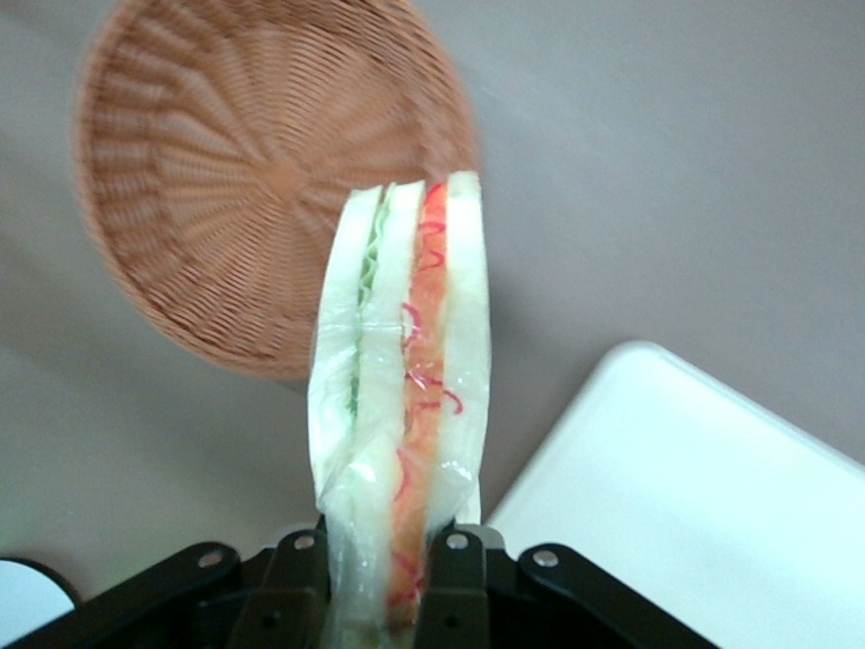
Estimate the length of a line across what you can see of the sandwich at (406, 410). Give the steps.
True size ≈ 5.0 cm
Endpoints: (308, 410), (487, 410)
Size in pixels = 487 − 308 = 179 px
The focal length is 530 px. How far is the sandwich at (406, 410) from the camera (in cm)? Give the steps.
Depth = focal length × true size / size in pixels = 530 × 5.0 / 179 = 14.8 cm
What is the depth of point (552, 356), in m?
0.427
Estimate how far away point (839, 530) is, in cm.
43.6
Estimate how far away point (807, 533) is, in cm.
43.9
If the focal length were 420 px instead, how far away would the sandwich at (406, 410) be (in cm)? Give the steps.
Depth = focal length × true size / size in pixels = 420 × 5.0 / 179 = 11.7 cm
